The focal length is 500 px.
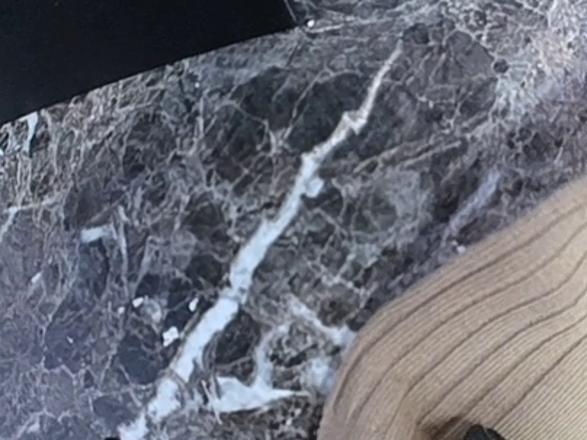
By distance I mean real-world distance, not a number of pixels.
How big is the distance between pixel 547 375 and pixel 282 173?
0.073m

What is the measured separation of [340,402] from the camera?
10.0cm

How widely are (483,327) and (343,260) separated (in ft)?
0.109

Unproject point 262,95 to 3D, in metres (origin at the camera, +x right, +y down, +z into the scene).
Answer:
(-0.007, -0.029, 0.115)

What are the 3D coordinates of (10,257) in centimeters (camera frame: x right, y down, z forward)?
(-8.3, 1.2, 13.0)

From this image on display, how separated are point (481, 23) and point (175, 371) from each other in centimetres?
11.0

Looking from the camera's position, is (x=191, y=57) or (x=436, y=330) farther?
(x=191, y=57)

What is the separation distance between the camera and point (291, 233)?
0.111 meters

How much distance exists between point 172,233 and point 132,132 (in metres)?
0.028

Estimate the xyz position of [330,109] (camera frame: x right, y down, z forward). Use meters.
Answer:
(0.008, -0.025, 0.111)

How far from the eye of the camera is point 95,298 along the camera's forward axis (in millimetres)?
122

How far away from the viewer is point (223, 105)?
0.384ft

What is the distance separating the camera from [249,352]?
112 mm

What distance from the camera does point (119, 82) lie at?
12.4cm

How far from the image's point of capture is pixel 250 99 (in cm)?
11.5

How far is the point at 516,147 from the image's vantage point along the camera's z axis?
10.1 cm

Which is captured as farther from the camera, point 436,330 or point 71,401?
point 71,401

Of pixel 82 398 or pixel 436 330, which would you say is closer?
pixel 436 330

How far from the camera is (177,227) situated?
0.118 m

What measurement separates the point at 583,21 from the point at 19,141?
15.6cm

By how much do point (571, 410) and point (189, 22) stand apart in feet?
0.384
